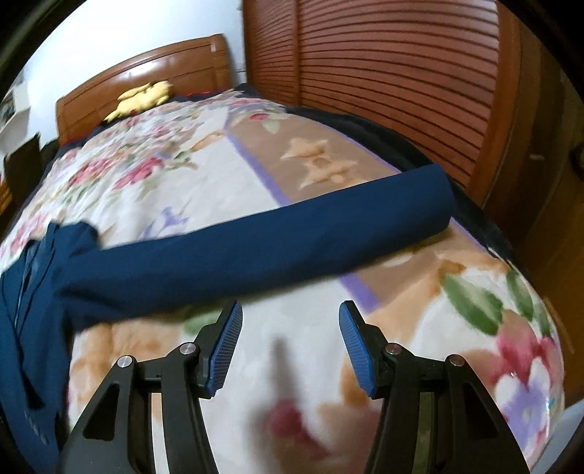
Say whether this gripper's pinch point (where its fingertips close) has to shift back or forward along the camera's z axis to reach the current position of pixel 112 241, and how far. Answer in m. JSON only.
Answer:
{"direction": "forward", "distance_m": 0.068}

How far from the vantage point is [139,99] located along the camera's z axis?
34.34 inches

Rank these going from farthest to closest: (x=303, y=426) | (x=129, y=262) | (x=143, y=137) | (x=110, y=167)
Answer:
(x=143, y=137), (x=110, y=167), (x=129, y=262), (x=303, y=426)

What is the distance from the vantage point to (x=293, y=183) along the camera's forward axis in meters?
0.201

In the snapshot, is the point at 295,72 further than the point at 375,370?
Yes

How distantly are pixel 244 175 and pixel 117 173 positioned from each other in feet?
0.978

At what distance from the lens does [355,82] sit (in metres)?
0.343

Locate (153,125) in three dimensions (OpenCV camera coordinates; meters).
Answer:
(-0.414, -0.370, 0.529)

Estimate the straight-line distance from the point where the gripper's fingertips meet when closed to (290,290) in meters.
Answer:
0.017

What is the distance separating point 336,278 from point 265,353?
0.064 metres

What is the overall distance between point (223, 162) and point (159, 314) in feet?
0.620

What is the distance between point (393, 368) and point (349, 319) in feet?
0.110

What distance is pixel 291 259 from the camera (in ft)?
0.445

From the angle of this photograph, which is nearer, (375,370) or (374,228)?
(375,370)

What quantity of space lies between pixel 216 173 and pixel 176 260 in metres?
0.145

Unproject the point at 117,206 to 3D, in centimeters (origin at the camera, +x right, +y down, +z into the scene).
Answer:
(-23.6, -5.6, 24.3)

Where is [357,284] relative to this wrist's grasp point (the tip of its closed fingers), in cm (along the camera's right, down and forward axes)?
(4.1, -1.3, 0.9)

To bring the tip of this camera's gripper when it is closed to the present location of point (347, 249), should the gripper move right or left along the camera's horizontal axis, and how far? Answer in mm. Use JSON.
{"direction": "right", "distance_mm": 35}

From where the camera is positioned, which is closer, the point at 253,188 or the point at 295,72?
the point at 253,188

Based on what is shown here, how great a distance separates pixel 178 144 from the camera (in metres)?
0.342

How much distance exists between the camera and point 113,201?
25.2 cm

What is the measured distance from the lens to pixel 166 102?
0.903m

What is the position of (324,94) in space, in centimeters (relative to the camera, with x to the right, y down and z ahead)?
(8.3, -36.7, 45.3)

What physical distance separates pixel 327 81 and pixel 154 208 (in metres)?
0.459

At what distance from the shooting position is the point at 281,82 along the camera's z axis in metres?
0.631

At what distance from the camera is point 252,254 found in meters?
0.136

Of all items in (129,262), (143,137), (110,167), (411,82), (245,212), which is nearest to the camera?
(129,262)
